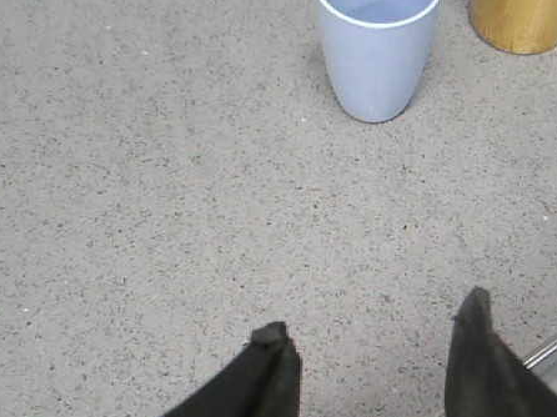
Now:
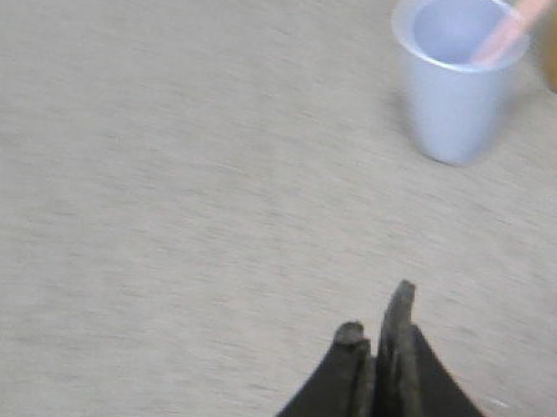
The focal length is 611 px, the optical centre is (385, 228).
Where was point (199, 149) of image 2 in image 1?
[94, 117]
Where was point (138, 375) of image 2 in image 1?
[33, 371]
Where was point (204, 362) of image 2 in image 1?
[106, 353]
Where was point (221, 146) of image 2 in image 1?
[119, 113]
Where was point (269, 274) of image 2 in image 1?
[175, 252]
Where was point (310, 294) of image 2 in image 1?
[221, 271]
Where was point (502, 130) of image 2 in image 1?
[425, 84]
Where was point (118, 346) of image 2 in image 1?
[9, 341]
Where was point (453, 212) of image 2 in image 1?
[374, 175]
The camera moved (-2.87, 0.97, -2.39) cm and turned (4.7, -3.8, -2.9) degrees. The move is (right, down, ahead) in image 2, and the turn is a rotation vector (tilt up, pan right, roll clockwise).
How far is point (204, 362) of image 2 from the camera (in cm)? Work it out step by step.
Match in image 1: (106, 353)
Lens distortion: small
Without the rotation = (106, 353) rotated by (-4.7, 3.8, 2.9) degrees = (142, 389)
Parallax in x = 142 − 204 = -62 px
Pixels from centre = 142 − 385 = -243 px
Depth = (focal length × move right − pixels from centre × move ahead) / parallax = (611 × (-2.87) − (-243) × (-2.39)) / (-62) = (-1753.57 − 580.77) / (-62) = -2334.34 / (-62) = 37.7 cm
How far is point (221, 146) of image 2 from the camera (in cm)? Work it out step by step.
Match in image 1: (119, 113)
Lens distortion: small
Without the rotation = (119, 113) rotated by (-4.7, 3.8, 2.9) degrees = (174, 155)
Parallax in x = 174 − 221 = -47 px
Pixels from centre = 174 − 385 = -211 px
Depth = (focal length × move right − pixels from centre × move ahead) / parallax = (611 × (-2.87) − (-211) × (-2.39)) / (-47) = (-1753.57 − 504.29) / (-47) = -2257.86 / (-47) = 48.0 cm
